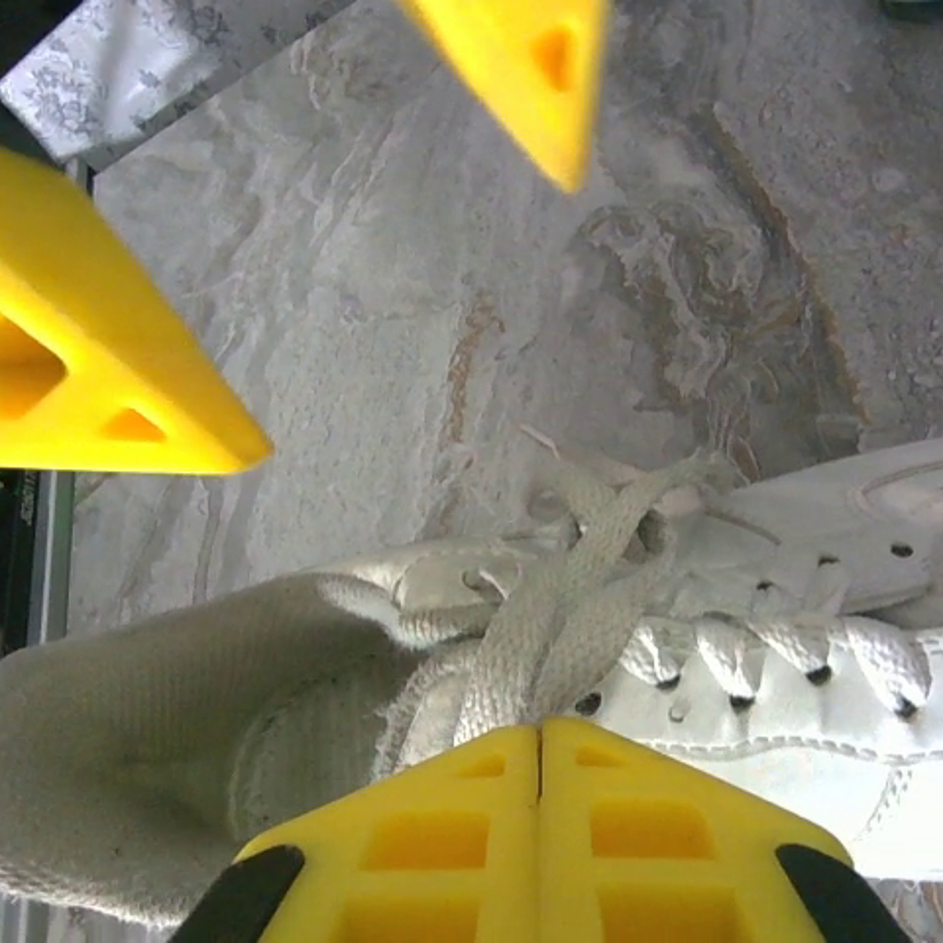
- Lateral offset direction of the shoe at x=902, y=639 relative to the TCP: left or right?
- From the hand's current position, the shoe at x=902, y=639 is to the right.
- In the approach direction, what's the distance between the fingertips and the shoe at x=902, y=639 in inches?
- The axial distance from the jaws to the shoe at x=902, y=639 is 1.1 inches.
